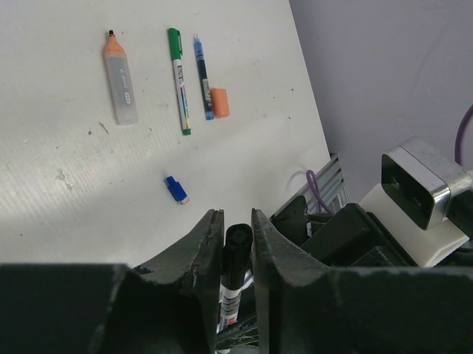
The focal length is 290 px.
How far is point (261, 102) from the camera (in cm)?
51.6
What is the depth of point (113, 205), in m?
0.317
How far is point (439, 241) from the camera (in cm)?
16.5
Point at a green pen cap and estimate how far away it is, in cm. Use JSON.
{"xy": [173, 33], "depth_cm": 37.6}
